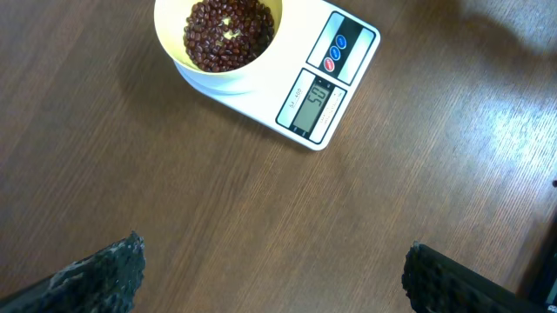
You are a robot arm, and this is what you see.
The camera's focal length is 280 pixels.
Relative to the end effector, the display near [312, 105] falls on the right.
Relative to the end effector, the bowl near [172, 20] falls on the left.
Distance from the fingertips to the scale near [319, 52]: 10.3 in.
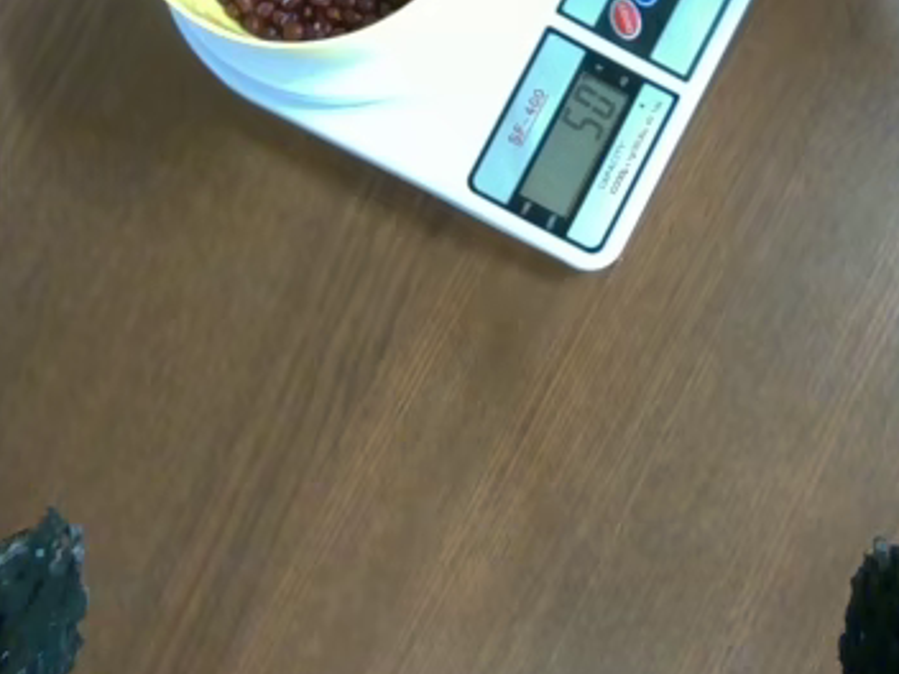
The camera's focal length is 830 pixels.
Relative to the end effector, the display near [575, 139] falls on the right.
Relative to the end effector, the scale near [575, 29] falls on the right.
